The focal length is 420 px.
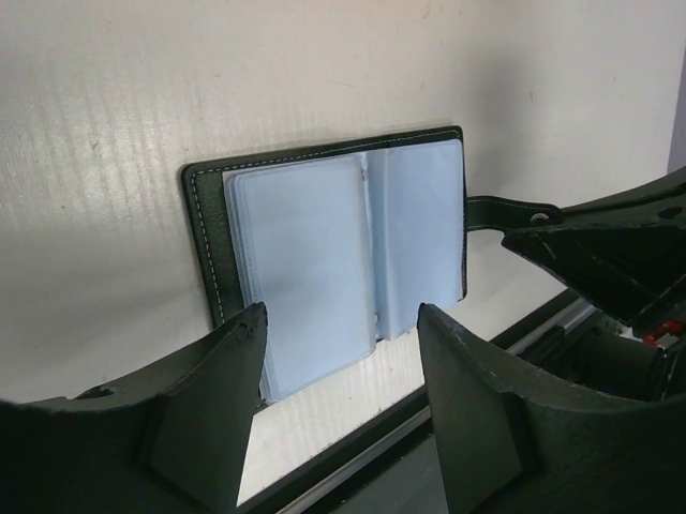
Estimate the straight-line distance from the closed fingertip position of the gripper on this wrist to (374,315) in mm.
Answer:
57

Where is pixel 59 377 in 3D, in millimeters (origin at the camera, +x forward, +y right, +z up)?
(126, -86, -34)

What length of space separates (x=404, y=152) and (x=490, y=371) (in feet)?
0.440

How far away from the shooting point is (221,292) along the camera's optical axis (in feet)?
0.501

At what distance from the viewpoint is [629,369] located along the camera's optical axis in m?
0.373

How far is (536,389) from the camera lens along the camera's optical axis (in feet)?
0.244

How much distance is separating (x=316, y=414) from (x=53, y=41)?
0.173 metres

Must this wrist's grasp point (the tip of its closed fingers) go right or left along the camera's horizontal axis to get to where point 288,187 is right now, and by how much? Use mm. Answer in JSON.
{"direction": "left", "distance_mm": 20}

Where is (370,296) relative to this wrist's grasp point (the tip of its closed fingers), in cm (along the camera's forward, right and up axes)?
(4.8, 1.3, 0.2)

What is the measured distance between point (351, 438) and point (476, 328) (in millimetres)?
120

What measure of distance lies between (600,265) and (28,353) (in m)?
0.240

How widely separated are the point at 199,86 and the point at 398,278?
0.122 m

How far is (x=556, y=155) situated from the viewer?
0.322 metres

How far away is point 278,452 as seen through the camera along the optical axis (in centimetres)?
19.1

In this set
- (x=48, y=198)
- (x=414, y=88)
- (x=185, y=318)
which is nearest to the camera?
(x=48, y=198)

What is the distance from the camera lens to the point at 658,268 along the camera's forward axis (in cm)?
19.6

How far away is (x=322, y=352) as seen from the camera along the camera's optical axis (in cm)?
18.4

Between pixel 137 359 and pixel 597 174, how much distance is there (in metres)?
0.407

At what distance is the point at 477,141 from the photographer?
0.815ft

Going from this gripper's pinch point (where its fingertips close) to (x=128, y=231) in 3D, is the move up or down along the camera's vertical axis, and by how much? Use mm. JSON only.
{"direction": "up", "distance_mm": 27}

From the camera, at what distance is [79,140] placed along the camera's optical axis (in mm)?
118

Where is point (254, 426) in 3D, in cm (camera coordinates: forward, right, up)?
(17.8, -3.9, -6.9)

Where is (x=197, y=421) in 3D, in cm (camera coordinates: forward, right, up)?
(8.1, -2.9, -3.1)

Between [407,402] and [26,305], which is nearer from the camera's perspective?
[26,305]

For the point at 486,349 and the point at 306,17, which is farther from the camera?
the point at 306,17

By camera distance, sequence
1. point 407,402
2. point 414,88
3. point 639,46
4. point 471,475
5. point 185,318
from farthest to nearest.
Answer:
point 639,46 > point 407,402 > point 414,88 > point 185,318 > point 471,475

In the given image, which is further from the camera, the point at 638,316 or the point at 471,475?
the point at 638,316
